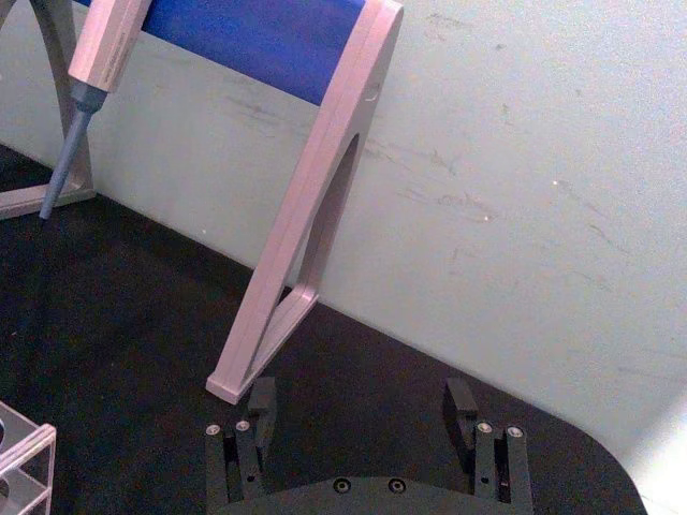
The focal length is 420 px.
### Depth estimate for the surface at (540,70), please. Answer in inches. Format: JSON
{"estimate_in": 13.0}

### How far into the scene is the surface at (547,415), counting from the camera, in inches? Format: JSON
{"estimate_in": 16.1}

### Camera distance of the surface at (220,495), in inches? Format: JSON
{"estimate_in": 4.5}

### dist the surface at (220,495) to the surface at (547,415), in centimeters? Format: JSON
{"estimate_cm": 38.8}

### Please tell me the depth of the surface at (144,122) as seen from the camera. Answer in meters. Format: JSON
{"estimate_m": 0.443}

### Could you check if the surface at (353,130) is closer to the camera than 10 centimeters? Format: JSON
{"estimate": false}

